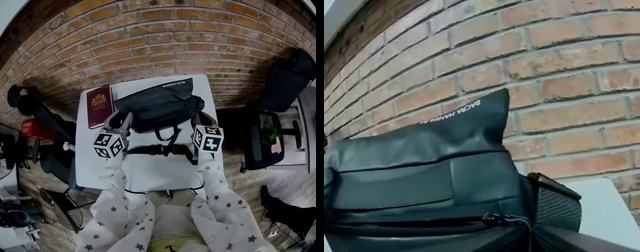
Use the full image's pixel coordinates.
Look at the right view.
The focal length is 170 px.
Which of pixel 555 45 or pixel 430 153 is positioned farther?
pixel 555 45

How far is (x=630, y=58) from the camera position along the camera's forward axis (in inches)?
9.36

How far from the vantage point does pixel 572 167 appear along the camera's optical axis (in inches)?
12.62

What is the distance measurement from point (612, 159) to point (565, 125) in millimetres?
132

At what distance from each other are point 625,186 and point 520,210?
0.336m

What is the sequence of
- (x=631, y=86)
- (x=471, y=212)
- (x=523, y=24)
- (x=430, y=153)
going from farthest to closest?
(x=523, y=24) > (x=631, y=86) > (x=430, y=153) > (x=471, y=212)

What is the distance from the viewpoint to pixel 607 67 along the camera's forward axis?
26.3 centimetres

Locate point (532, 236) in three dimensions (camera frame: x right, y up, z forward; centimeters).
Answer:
(2.9, -7.2, 9.0)

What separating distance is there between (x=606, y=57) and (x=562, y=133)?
186 mm

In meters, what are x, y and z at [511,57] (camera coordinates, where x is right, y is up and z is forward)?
(0.057, 0.150, 0.349)

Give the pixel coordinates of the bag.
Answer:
(419,182)

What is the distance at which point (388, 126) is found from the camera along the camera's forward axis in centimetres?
55.2

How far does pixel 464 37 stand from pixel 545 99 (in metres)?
0.240

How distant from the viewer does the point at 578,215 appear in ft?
0.336

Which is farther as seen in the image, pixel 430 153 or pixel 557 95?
pixel 557 95

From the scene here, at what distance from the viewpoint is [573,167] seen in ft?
1.048

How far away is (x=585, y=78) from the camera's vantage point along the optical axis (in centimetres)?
28.6

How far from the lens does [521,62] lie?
0.340 m
